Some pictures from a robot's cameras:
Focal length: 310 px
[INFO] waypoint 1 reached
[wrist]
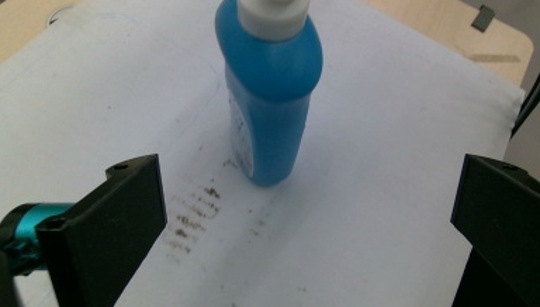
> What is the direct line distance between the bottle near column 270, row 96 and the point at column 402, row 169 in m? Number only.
0.214
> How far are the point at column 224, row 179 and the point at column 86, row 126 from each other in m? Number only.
0.149
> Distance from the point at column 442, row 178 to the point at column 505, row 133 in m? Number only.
0.105
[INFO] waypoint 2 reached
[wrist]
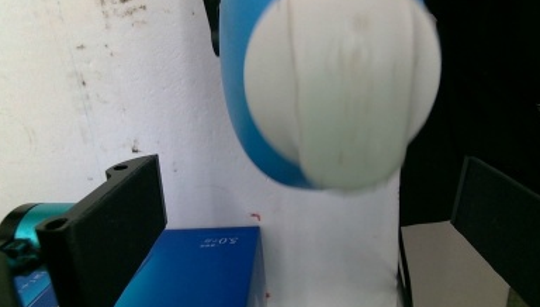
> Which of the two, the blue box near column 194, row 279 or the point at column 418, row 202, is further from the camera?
point at column 418, row 202
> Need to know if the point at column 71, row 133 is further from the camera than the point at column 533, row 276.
yes
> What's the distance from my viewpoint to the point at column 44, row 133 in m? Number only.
0.304
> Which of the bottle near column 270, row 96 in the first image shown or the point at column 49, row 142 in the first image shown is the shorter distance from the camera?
bottle near column 270, row 96 in the first image shown
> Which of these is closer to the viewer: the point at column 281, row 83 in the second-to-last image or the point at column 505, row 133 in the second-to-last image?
point at column 281, row 83 in the second-to-last image
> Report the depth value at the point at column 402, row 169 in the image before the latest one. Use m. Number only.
0.312
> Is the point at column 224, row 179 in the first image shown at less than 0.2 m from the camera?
no
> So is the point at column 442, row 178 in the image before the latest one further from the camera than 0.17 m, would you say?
yes
